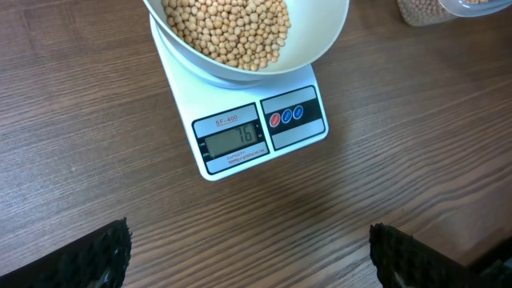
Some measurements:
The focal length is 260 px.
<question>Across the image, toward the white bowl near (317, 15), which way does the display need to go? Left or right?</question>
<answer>right</answer>
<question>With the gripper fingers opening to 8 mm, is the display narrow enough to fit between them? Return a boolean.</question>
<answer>false</answer>
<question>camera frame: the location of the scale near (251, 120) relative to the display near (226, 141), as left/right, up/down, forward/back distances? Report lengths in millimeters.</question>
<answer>right 24, then up 21, then forward 8</answer>
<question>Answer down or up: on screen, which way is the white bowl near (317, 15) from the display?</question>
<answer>up</answer>
